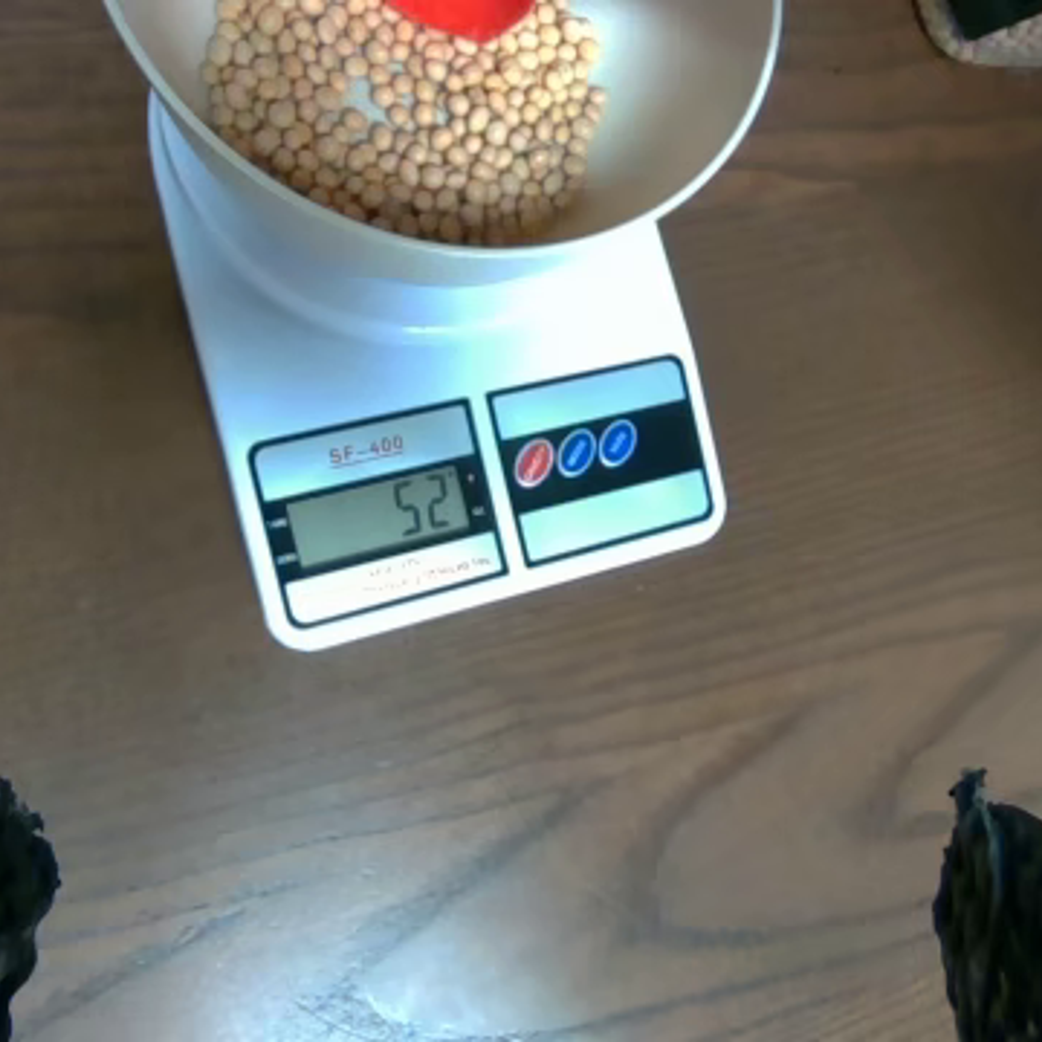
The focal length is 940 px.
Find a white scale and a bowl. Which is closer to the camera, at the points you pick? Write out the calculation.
White scale: pixel (467, 432), depth ~ 28.6 cm
Bowl: pixel (690, 47), depth ~ 25.5 cm
Compare the depths: 25.5 < 28.6
Closer: bowl
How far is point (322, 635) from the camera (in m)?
0.272
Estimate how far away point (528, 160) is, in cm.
27.8
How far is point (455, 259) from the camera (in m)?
0.207
